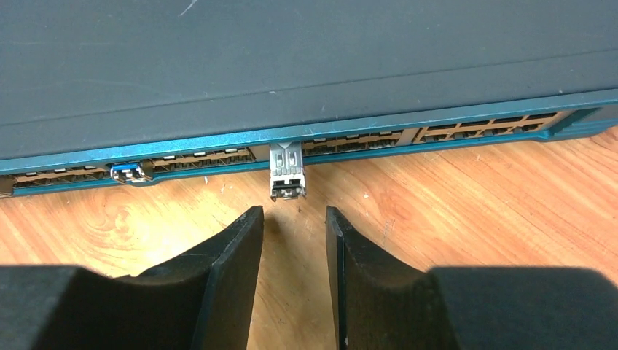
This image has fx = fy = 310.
### If I put my fingers on the right side of the plug at <286, 173>, from the camera's view, are they between the plug at <286, 173> and the blue-tabbed module at <128, 172>?
no

### If the blue-tabbed module at <128, 172> and the plug at <286, 173> were packed in a box in reverse order from how the photo shows them, which side would the plug at <286, 173> be on, right or left?
left

